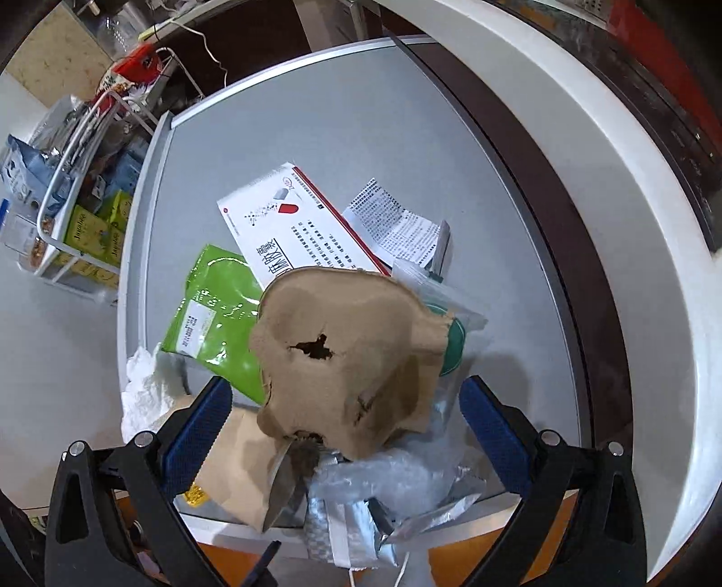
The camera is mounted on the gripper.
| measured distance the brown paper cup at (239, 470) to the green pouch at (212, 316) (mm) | 101 |
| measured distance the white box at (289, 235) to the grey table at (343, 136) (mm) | 117 |
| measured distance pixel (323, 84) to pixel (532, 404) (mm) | 365 |
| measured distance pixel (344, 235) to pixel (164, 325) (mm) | 177 |
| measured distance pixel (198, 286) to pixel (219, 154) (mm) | 165 |
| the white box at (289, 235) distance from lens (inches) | 7.1 |
